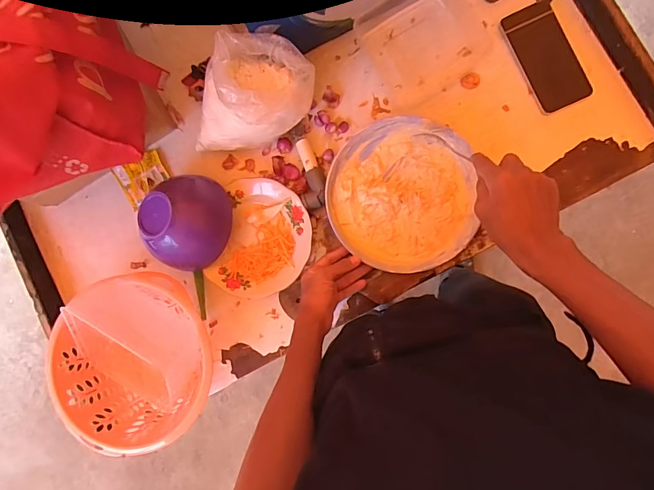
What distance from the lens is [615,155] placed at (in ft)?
1.91

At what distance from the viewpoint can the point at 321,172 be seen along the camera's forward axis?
2.031 feet

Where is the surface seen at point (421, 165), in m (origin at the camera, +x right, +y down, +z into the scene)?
(0.141, -0.119, 0.595)

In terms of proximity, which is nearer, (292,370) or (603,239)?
(292,370)

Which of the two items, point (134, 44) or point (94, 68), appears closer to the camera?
point (94, 68)

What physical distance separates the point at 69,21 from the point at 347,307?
1.651 ft

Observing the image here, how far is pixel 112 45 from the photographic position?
1.627ft

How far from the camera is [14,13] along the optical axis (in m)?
0.40

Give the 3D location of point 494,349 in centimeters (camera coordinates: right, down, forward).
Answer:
(16.4, 10.3, 39.1)

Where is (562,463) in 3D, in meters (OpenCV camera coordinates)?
(0.203, 0.188, 0.343)

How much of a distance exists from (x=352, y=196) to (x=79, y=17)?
15.75 inches

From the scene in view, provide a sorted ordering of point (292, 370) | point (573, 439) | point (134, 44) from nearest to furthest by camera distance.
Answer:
1. point (573, 439)
2. point (292, 370)
3. point (134, 44)

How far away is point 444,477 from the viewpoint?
0.36 metres

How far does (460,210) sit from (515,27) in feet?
0.96

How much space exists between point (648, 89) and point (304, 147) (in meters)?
0.49

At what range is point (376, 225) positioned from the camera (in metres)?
0.59

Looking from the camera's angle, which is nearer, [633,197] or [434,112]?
[434,112]

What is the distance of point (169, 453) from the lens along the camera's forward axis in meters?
1.36

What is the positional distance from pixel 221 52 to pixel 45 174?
272 mm

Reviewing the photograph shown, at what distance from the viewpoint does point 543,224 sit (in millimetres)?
406

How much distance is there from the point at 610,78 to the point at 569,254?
35.7cm

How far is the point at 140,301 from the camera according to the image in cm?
64.9

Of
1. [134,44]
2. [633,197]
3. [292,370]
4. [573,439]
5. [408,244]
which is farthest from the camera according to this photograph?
[633,197]
